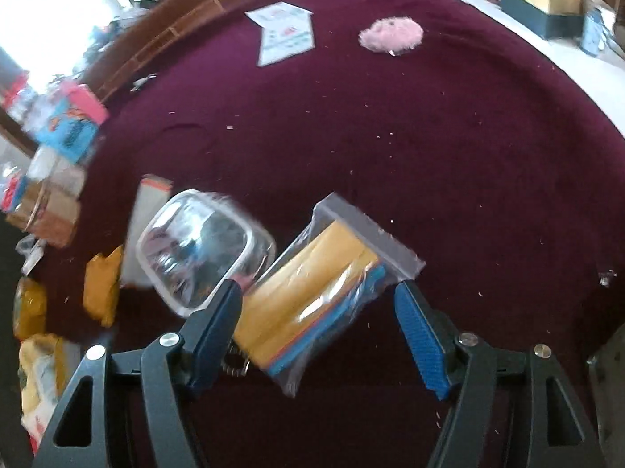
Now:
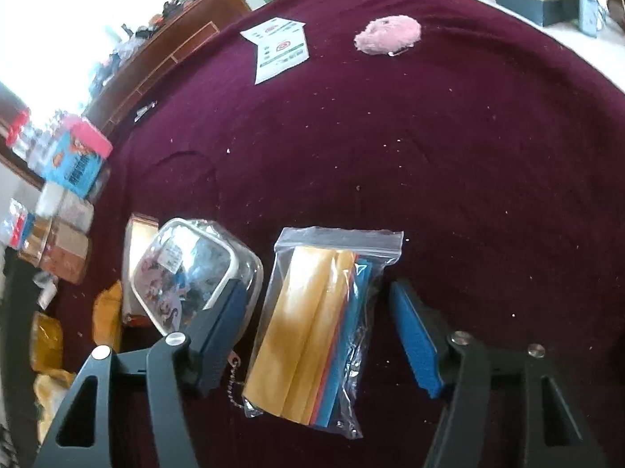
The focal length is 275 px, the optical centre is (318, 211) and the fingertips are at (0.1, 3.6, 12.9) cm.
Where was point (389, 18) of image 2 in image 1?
[394, 19]
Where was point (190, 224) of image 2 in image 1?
[204, 198]
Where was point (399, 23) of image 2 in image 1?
[404, 26]
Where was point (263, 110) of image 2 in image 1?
[266, 92]
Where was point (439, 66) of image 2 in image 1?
[436, 70]
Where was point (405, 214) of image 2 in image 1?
[392, 198]
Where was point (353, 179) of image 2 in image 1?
[347, 164]
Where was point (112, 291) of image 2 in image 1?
[111, 257]
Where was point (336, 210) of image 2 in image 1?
[329, 190]
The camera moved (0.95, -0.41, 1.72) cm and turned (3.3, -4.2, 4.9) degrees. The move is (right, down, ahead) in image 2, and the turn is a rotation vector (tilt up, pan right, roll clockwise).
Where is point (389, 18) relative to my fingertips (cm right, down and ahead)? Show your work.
In image 1: (394, 19)
Lens distortion: too large to triangulate
Estimated depth ≈ 18.3 cm
Right of the camera ≈ 6.0 cm
Down from the camera ≈ -16.2 cm
Offset = (right, down, depth) − fingertips = (6.0, -16.2, 18.3) − (0.1, 3.6, 12.9) = (5.9, -19.8, 5.4) cm
Between the fingers? no
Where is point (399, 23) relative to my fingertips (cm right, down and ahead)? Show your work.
In image 1: (404, 26)
Lens distortion: too large to triangulate
Estimated depth ≈ 17.8 cm
Right of the camera ≈ 6.7 cm
Down from the camera ≈ -15.3 cm
Offset = (right, down, depth) − fingertips = (6.7, -15.3, 17.8) − (0.1, 3.6, 12.9) = (6.6, -18.9, 4.9) cm
Between the fingers? no
